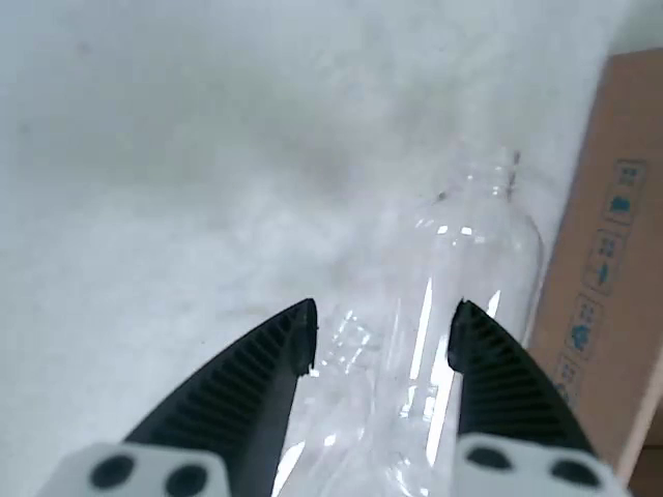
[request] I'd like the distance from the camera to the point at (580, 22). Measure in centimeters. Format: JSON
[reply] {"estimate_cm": 15.1}
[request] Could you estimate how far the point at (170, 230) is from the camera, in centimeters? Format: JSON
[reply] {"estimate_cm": 14.5}
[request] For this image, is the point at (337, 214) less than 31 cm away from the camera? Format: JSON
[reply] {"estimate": true}
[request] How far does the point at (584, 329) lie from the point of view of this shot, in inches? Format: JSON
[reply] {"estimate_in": 5.9}
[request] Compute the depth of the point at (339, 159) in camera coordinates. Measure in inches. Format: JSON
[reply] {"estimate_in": 5.8}
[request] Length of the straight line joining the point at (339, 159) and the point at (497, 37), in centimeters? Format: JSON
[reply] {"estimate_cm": 6.2}
